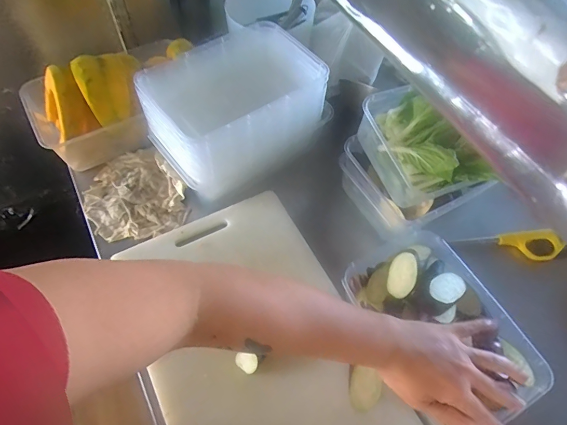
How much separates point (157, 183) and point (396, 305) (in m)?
0.38

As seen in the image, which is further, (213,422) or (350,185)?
(350,185)

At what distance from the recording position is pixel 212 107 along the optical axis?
0.57m

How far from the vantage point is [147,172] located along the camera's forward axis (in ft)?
1.98

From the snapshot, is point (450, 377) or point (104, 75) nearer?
point (450, 377)

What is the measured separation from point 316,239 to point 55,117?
48.2 cm

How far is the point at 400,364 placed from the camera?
14.71 inches

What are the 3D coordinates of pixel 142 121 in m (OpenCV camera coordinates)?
(-0.206, -0.134, 0.579)

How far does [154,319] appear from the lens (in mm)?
263

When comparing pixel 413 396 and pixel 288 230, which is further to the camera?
pixel 288 230

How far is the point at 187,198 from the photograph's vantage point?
596 millimetres

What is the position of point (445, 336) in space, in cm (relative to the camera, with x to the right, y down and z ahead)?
(16.6, 12.8, 40.8)

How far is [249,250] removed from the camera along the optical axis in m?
0.55

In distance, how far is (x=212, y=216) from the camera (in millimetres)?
570

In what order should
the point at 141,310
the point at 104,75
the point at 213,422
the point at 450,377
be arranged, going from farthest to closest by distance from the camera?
the point at 104,75
the point at 213,422
the point at 450,377
the point at 141,310

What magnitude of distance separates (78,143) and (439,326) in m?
0.53

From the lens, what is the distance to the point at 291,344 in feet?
1.14

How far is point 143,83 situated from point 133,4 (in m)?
0.25

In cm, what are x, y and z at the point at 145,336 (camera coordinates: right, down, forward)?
(-8.9, 8.0, 25.5)

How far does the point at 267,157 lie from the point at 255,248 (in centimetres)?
13.1

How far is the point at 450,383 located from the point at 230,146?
1.160 ft

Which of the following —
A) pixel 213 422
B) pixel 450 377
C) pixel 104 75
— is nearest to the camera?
pixel 450 377

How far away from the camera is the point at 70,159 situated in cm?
58.9
